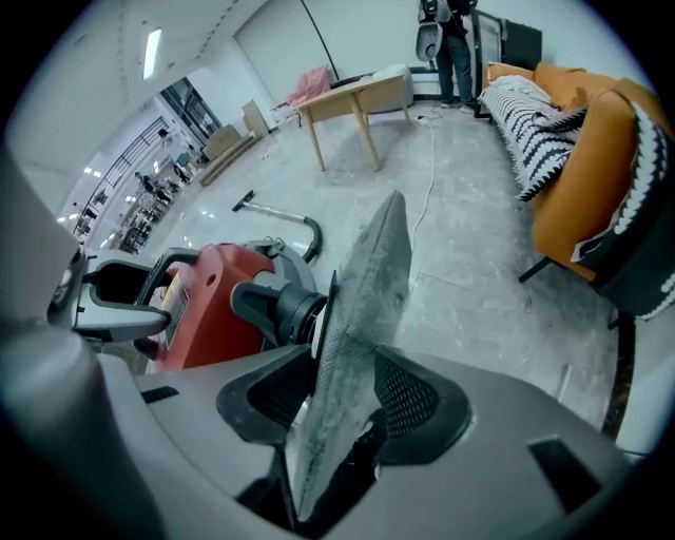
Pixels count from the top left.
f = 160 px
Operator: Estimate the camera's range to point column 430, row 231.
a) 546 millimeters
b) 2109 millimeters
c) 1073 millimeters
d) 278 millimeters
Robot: a) 546 millimeters
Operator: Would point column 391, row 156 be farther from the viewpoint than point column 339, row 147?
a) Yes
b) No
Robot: b) No
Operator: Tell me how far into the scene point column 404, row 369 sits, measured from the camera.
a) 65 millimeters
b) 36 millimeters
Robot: a) 65 millimeters
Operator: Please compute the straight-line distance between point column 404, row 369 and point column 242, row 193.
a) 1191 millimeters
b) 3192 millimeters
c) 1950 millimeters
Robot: c) 1950 millimeters
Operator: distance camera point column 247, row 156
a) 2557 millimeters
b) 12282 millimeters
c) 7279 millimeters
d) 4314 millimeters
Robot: a) 2557 millimeters
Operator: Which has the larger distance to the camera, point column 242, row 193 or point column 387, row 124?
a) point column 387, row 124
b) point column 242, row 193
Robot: b) point column 242, row 193
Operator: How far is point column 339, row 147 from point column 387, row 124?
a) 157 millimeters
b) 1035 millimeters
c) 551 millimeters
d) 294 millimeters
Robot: c) 551 millimeters
